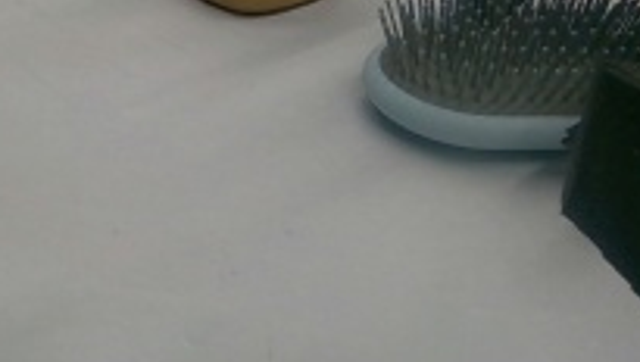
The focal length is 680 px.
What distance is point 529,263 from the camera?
20.9cm

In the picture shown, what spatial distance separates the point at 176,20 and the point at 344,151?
0.11 meters

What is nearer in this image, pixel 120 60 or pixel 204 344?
pixel 204 344

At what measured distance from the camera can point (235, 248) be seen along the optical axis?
0.19 m

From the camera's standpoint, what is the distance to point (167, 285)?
0.18 meters

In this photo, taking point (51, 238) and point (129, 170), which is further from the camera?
point (129, 170)

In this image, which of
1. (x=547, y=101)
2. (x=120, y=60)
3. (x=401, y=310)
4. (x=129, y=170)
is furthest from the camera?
(x=120, y=60)

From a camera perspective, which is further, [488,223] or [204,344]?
[488,223]

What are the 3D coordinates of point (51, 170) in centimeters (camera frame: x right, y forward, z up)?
(-8.5, 20.6, 0.3)

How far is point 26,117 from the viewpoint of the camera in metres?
0.23

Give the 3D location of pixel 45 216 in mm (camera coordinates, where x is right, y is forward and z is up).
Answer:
(-80, 189, -11)

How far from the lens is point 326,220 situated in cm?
20.9

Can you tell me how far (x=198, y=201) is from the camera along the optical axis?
0.21m

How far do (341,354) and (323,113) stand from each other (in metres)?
0.11

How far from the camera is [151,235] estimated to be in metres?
0.19

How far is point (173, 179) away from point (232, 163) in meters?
0.02

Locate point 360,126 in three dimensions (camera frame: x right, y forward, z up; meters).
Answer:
(0.014, 0.251, 0.020)

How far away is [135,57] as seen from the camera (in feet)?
0.88

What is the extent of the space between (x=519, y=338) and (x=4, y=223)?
0.466 ft

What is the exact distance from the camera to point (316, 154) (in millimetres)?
234

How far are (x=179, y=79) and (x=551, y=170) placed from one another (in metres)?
0.14

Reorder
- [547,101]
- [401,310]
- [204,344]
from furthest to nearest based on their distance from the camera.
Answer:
[547,101], [401,310], [204,344]

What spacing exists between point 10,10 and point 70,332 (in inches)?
7.34
